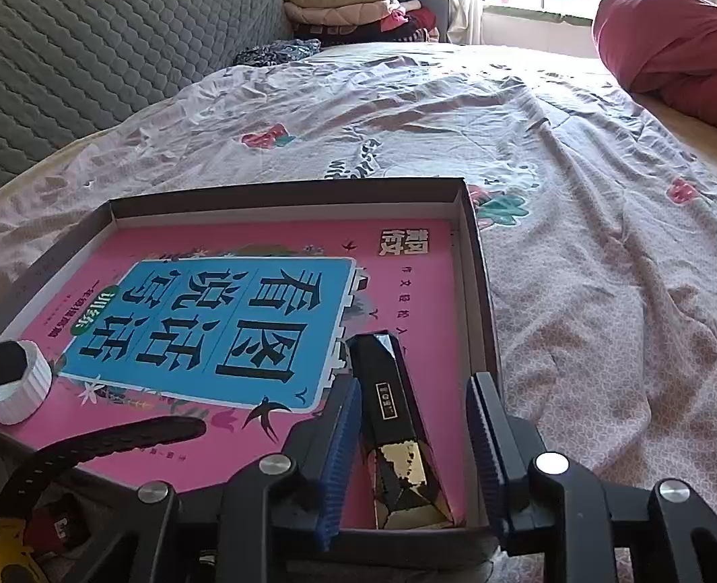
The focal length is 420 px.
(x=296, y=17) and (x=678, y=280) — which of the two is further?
(x=296, y=17)

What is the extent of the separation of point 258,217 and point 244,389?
16.0 centimetres

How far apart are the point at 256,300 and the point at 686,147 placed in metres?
0.614

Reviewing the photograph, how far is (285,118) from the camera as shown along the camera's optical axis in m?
0.545

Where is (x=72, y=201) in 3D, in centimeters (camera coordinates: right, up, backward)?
(-33.5, 9.8, -38.6)

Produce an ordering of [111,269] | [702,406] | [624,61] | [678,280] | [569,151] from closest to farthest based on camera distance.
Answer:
[702,406], [678,280], [111,269], [569,151], [624,61]

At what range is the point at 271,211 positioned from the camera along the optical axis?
296 millimetres

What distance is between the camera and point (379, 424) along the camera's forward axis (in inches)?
4.96

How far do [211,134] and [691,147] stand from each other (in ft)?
2.340

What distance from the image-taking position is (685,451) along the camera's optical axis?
0.404 ft

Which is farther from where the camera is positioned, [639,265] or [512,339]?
[639,265]

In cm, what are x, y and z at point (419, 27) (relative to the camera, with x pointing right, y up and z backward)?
(26.0, 128.8, -171.3)

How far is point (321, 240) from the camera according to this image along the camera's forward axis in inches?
10.66

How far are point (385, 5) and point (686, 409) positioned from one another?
1894mm

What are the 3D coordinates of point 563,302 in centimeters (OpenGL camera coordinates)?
(10.8, -0.6, -20.0)

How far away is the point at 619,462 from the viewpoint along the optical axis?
11.9 centimetres

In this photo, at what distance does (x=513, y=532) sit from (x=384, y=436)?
0.063 metres

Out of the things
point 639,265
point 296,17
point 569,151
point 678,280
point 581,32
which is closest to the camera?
point 678,280

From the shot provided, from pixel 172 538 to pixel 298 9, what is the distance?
2.008 m

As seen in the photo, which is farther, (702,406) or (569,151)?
(569,151)

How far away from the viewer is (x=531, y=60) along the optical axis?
3.221 feet

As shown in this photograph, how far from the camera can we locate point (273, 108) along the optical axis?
1.949ft

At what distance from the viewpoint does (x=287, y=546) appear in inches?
2.66
